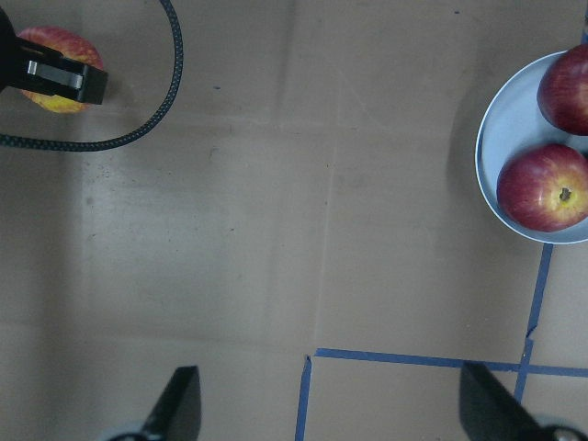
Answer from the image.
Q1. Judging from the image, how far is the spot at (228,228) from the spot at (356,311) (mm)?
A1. 163 mm.

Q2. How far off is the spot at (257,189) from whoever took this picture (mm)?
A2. 433 mm.

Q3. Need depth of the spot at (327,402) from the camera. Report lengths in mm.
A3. 477 mm.

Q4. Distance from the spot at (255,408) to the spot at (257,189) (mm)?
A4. 246 mm.

